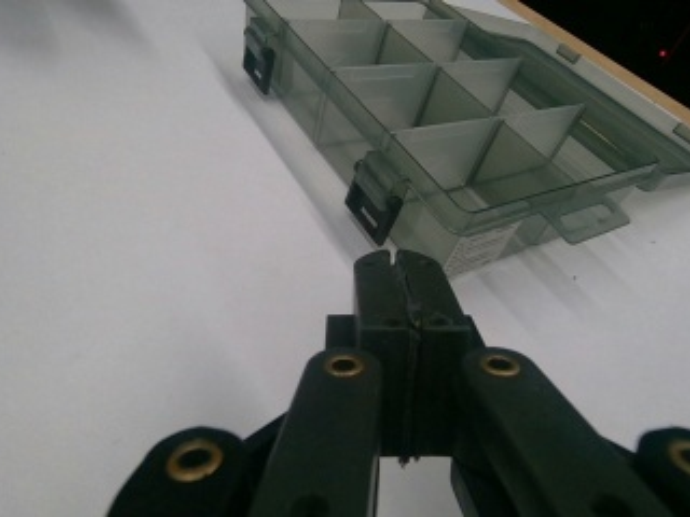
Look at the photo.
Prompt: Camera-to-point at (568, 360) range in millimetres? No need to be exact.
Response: 179 mm

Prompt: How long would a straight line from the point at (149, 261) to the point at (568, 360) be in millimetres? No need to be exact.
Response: 162 mm

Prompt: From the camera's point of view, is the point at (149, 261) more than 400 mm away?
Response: no

